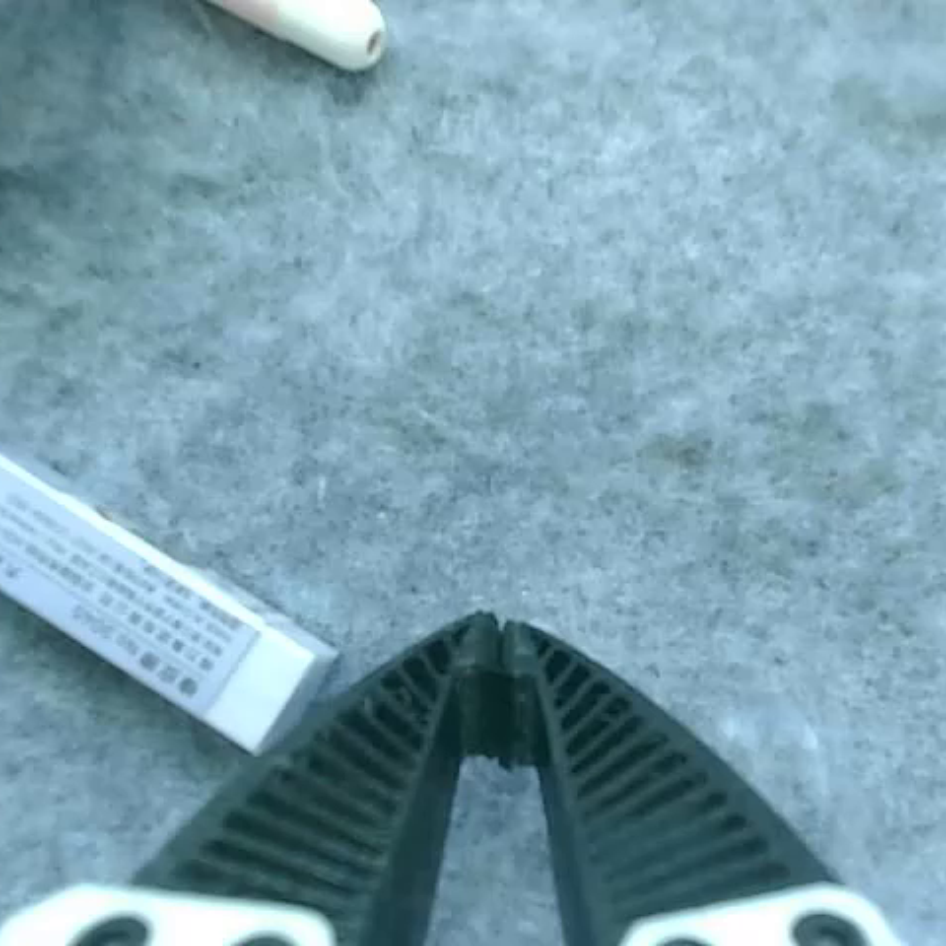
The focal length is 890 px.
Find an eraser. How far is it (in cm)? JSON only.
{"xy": [121, 594], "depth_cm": 12.1}
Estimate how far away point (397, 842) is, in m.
0.085
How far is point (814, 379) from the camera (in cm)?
13.7
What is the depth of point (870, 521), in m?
0.136
